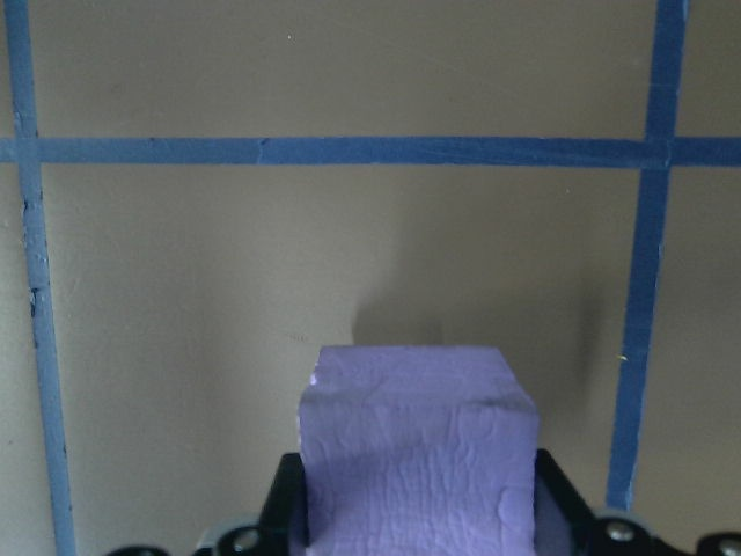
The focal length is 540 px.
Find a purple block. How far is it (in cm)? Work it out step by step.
Location: (419, 451)
Edge pixels: (301, 451), (535, 451)
Apparent size = 535 - 301 = 234 px
Real size ≈ 5.9 cm
Distance from the camera = focal length * real size / apparent size = 540 * 5.9 / 234 = 13.6 cm
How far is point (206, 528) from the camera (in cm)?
23.4
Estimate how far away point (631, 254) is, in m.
0.193
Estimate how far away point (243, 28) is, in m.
0.195
